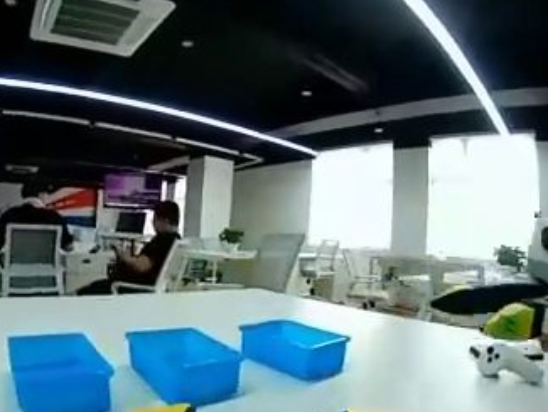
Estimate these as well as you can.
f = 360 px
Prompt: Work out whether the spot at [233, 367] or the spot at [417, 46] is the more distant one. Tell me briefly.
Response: The spot at [417, 46].

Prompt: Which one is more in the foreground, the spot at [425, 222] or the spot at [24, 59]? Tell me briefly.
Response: The spot at [24, 59].

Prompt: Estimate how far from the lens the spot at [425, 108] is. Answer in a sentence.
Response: It's about 3.76 metres away.

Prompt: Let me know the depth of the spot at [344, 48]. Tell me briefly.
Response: About 2.86 metres from the camera.

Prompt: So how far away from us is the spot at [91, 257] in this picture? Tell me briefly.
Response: 2.78 metres, roughly.

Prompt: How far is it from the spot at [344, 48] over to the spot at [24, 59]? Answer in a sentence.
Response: The distance is about 2.90 metres.

